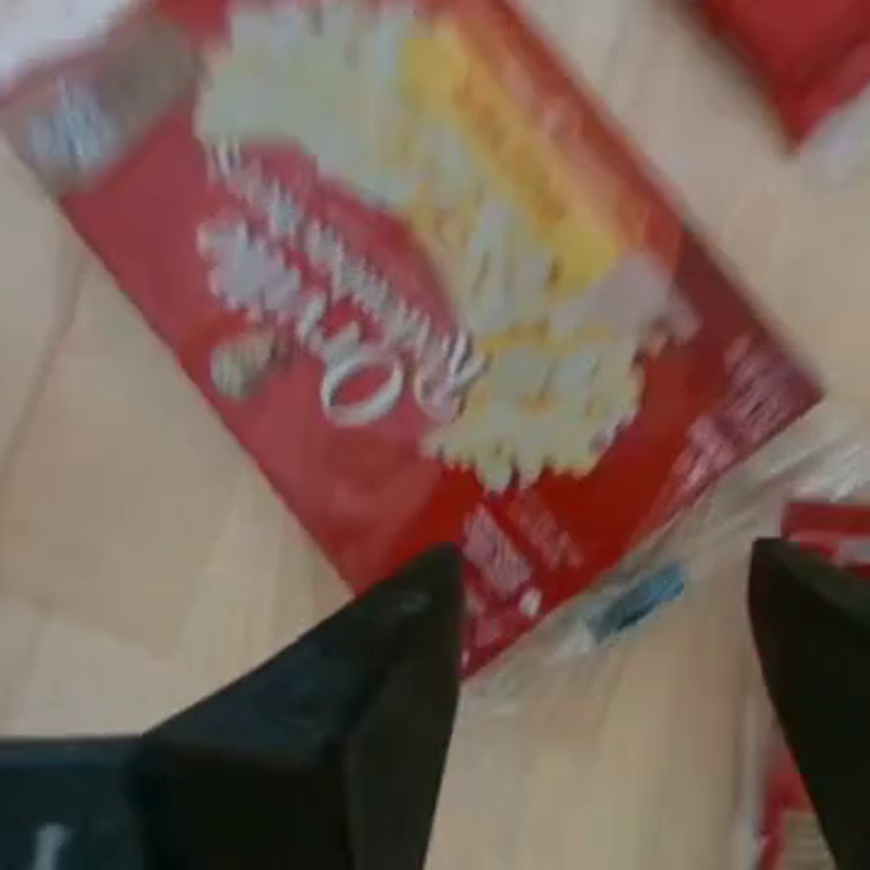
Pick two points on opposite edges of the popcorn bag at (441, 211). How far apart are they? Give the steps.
True size ≈ 9.9 cm
Opposite edges: (206, 397), (586, 98)
Size in the image = √((586 - 206)² + (397 - 98)²) = 484 px
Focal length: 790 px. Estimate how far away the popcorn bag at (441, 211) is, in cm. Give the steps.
Distance = focal length · true size / size in the image = 790 · 9.9 / 484 = 16.2 cm
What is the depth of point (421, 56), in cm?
16.1
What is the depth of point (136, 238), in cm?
16.3
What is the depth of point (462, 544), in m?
0.16
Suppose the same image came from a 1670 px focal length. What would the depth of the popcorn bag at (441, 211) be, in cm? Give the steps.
Distance = focal length · true size / size in the image = 1670 · 9.9 / 484 = 34.2 cm
